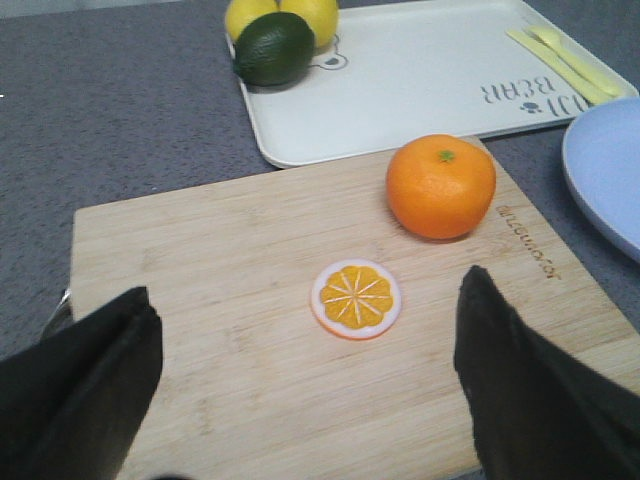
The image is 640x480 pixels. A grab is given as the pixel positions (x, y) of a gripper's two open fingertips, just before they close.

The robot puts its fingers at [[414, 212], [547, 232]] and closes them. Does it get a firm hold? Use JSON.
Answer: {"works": false, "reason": "finger_hits_object"}

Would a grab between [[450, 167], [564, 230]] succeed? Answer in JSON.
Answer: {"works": false, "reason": "finger_hits_object"}

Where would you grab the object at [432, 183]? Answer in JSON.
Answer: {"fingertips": [[386, 163], [495, 218]]}

